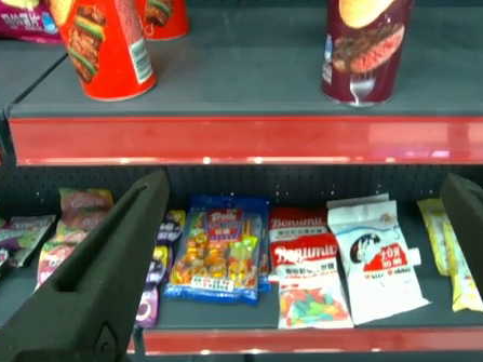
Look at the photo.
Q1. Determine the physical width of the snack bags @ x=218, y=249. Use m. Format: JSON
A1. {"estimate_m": 0.165}

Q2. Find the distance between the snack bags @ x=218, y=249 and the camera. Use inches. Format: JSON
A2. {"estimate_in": 26.1}

